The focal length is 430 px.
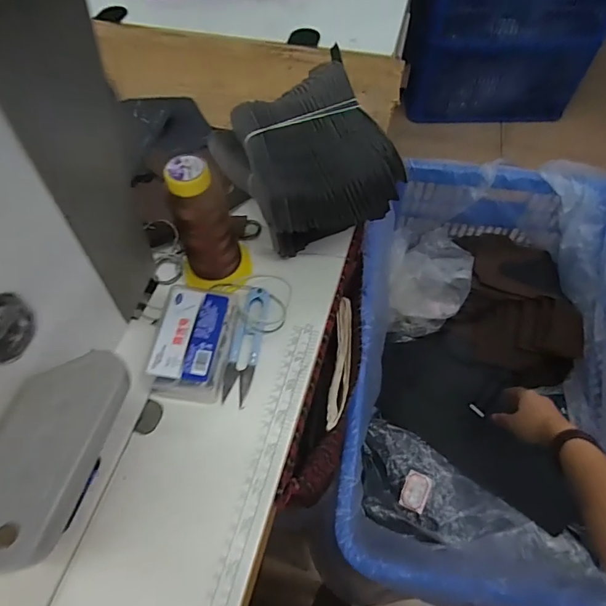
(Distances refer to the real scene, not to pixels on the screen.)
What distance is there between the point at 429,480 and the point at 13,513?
566 millimetres

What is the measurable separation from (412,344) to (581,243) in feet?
1.050

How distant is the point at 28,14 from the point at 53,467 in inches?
8.12

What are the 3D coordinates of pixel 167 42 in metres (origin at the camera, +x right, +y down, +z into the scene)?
(-0.173, -0.331, 0.548)

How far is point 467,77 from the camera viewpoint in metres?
1.459

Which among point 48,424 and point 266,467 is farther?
point 266,467

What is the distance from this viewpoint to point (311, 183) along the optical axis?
13.49 inches

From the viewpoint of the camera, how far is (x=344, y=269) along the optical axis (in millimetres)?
404

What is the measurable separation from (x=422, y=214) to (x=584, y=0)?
105.2 cm

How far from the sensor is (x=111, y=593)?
11.60 inches

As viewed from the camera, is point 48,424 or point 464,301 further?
point 464,301

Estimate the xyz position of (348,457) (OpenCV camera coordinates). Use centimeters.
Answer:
(5.2, 17.3, 48.4)

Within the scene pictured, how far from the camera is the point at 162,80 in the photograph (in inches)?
20.46

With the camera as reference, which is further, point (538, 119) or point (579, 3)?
point (538, 119)

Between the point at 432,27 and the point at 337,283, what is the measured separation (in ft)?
4.335

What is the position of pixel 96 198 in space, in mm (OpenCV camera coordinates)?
(-125, -63, 261)

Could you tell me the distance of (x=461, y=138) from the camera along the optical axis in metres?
1.679

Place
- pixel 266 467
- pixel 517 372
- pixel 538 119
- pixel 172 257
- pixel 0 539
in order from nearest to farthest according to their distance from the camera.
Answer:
pixel 0 539
pixel 266 467
pixel 172 257
pixel 517 372
pixel 538 119

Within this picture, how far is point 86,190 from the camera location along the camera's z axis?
0.249m

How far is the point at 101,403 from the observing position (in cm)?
23.5

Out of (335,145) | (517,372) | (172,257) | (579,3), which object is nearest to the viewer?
(335,145)

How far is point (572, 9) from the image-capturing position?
4.199 feet

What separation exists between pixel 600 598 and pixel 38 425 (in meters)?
0.509
